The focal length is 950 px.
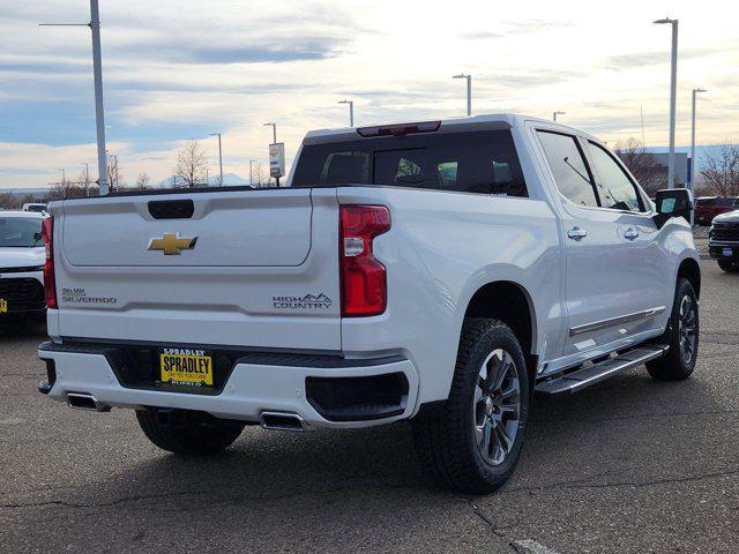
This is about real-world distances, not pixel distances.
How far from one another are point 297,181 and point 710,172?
225 feet

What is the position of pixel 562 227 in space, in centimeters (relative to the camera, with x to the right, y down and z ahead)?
(113, -29, 553)

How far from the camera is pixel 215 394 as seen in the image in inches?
166

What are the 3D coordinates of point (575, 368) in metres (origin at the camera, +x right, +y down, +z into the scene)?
(1.35, 0.60, 6.20)

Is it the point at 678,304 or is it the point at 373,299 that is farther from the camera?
the point at 678,304

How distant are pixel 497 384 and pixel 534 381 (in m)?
0.60

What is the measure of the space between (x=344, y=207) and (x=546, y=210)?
73.5 inches

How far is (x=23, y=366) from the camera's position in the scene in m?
9.02

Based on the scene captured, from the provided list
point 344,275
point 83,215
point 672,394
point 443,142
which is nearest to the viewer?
point 344,275

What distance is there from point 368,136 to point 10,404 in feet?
11.3

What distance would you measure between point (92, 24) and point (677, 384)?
1655cm

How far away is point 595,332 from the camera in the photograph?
6.02 metres

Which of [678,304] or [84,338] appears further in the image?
[678,304]

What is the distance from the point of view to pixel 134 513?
450 cm

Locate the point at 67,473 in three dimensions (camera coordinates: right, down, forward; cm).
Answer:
(-166, 108, 521)

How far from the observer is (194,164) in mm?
53938

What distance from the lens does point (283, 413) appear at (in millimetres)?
4027

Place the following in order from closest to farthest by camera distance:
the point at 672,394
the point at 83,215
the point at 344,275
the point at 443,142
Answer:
the point at 344,275, the point at 83,215, the point at 443,142, the point at 672,394

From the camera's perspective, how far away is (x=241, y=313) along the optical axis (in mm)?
4180

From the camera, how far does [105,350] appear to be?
4.53 m

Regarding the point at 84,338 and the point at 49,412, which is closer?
the point at 84,338

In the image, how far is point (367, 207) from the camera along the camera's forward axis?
13.0 ft

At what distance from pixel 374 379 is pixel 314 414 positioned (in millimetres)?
292
